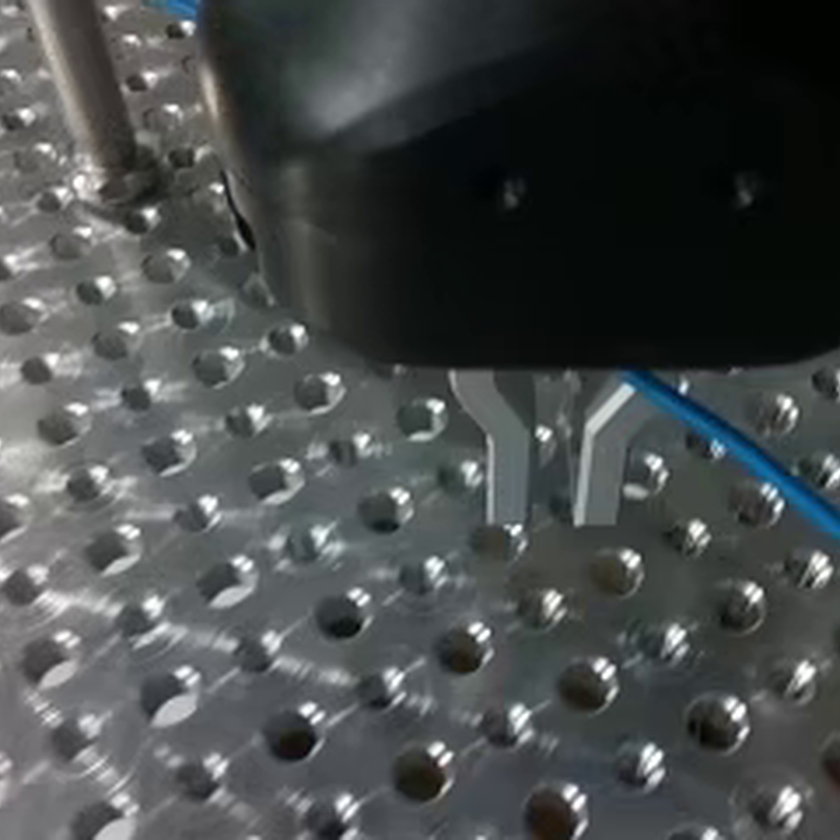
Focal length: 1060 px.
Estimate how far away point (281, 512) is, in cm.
18.2
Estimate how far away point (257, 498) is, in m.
0.183
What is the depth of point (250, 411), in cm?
19.3
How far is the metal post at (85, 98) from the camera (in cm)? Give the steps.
True span ≈ 1.1 cm
Edges: (63, 105), (117, 88)
Span in pixels = sqrt((117 - 63)^2 + (105 - 88)^2) = 57 px
Distance from the camera = focal length * true span / span in pixels = 1060 * 1.1 / 57 = 20.5 cm
